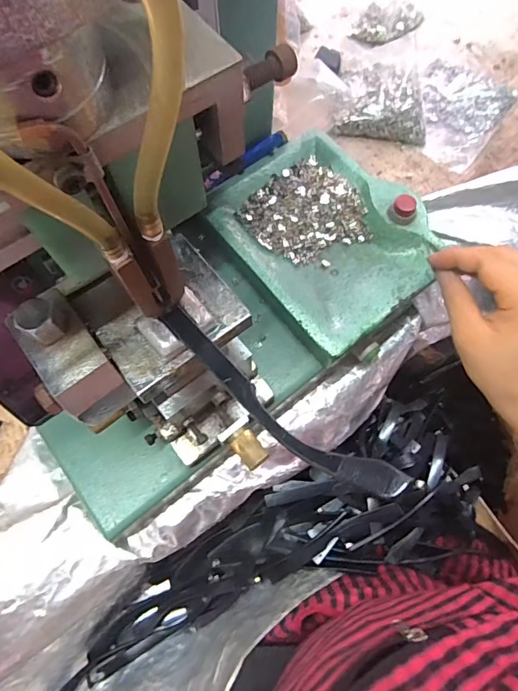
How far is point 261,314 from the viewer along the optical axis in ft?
1.354

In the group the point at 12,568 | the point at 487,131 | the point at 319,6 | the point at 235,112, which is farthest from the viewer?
the point at 319,6

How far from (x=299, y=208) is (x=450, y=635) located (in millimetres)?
344

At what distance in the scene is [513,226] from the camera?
506mm

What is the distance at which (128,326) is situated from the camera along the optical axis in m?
0.251

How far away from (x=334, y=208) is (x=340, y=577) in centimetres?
36.7

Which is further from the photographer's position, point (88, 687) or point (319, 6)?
point (319, 6)

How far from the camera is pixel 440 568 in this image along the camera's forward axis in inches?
18.57

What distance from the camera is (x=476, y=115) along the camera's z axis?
0.622 meters

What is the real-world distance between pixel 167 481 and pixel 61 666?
0.290 meters

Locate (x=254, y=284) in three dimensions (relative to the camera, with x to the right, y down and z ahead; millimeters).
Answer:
(-4, -58, 421)

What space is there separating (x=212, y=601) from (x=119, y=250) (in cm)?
44.3

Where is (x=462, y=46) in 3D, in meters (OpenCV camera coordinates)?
(0.329, -0.485, 0.696)

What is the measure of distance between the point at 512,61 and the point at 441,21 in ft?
0.440

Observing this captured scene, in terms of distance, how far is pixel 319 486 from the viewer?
1.521ft

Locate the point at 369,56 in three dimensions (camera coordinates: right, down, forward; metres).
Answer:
(0.160, -0.419, 0.625)

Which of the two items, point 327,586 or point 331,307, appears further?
point 327,586

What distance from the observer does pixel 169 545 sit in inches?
15.80

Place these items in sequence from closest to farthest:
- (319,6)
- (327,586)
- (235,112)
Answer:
1. (235,112)
2. (327,586)
3. (319,6)

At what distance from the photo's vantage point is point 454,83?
635 millimetres

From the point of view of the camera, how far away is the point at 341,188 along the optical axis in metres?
0.431

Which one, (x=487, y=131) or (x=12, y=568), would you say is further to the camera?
(x=487, y=131)

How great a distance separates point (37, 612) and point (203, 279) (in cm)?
30.9
